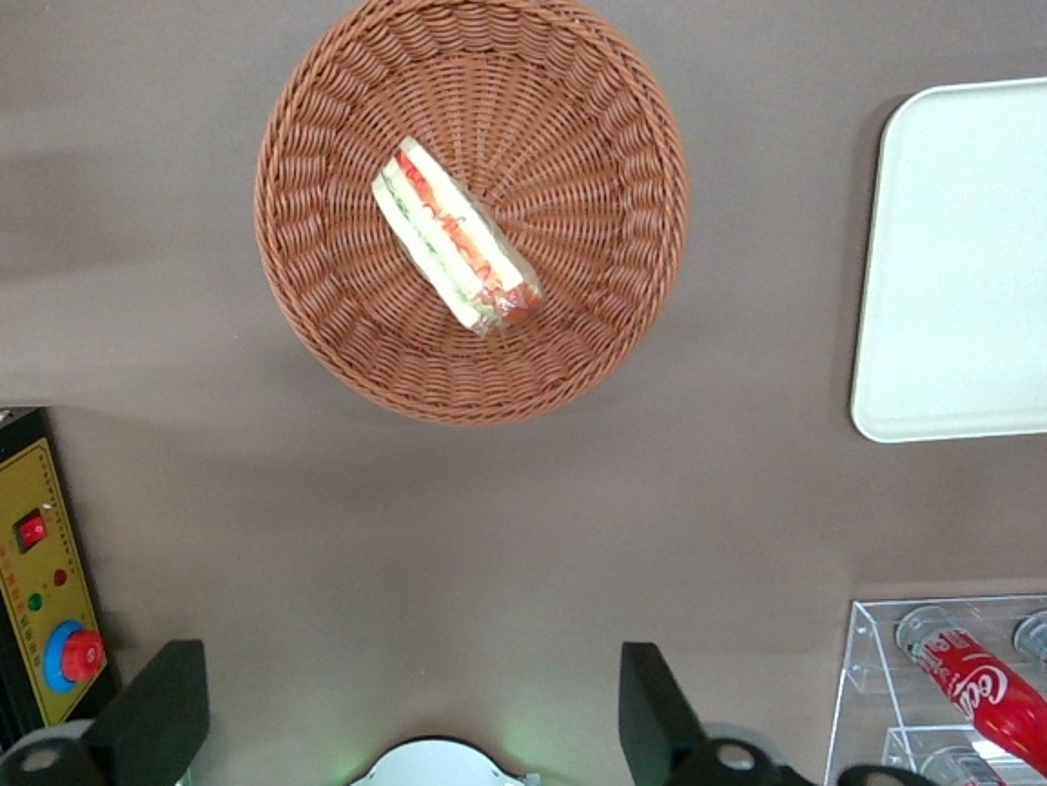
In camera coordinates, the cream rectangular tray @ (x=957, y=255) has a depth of 21 inches.
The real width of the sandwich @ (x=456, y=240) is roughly 2 inches.
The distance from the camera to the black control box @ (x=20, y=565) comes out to 21 inches.
